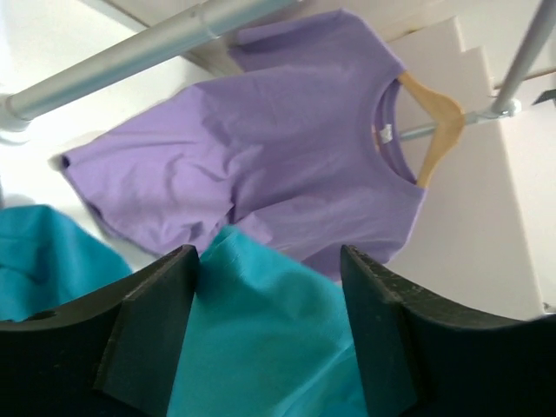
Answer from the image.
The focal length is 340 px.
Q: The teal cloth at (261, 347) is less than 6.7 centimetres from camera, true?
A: no
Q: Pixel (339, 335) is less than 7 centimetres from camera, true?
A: no
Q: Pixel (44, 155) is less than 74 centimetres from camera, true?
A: yes
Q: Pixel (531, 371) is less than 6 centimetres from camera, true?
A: yes
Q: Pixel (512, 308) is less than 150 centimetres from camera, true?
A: yes
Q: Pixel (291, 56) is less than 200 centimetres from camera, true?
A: yes
